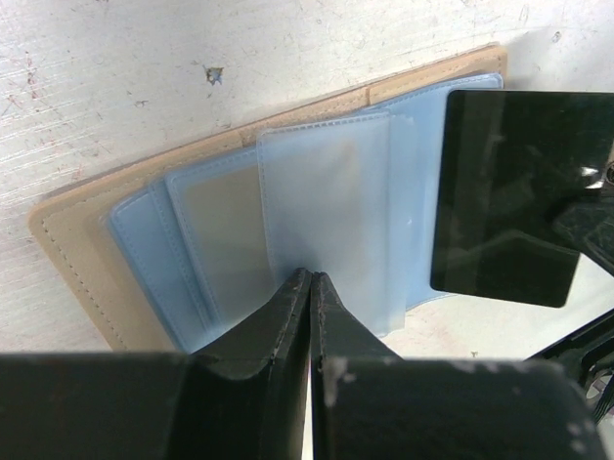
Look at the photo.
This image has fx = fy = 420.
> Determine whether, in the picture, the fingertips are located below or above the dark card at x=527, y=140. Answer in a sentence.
The fingertips appear below the dark card at x=527, y=140 in the picture.
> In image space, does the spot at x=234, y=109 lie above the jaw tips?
Yep.
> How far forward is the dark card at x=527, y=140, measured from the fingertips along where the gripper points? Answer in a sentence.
Ignoring sideways offset, the dark card is ahead of the fingertips along the tool axis by 37 millimetres.
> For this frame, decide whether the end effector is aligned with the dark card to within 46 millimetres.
Nope.
